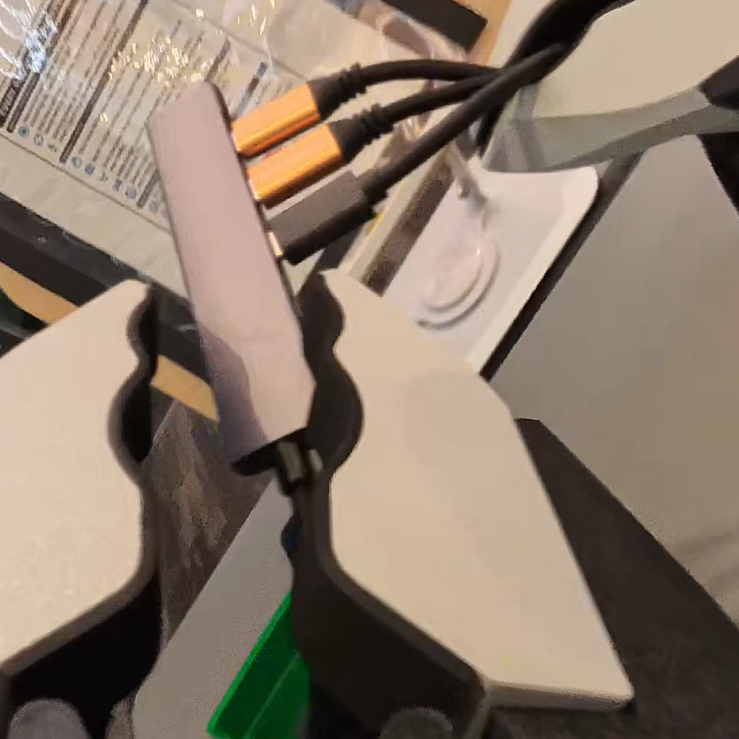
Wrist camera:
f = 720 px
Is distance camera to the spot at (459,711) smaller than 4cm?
No
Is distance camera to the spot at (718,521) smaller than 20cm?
No
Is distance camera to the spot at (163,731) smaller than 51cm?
No
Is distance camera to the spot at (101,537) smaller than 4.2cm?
No
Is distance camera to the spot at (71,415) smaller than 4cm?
No
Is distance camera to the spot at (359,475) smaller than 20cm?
Yes
